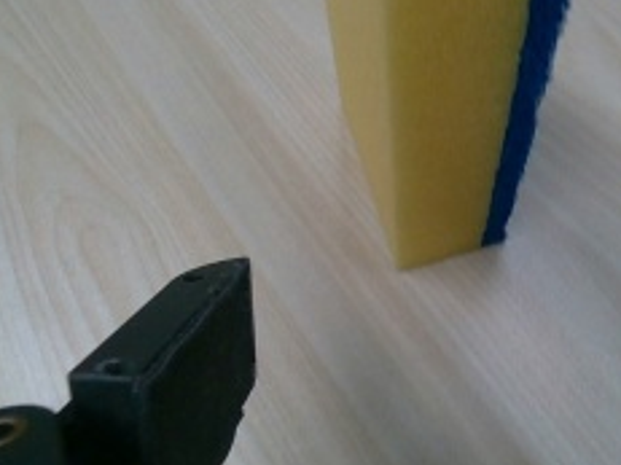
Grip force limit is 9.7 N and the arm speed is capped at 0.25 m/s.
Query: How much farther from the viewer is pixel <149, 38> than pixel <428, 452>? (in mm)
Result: ~90 mm.
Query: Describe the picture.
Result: A yellow and blue sponge stands on a light wood-grain surface, with part of a black gripper at the lower left.
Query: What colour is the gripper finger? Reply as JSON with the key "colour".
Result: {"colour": "black"}
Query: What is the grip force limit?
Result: 9.7 N
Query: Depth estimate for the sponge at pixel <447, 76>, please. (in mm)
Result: ~109 mm.
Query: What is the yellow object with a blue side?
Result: A sponge
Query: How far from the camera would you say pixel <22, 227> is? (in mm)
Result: ~193 mm.
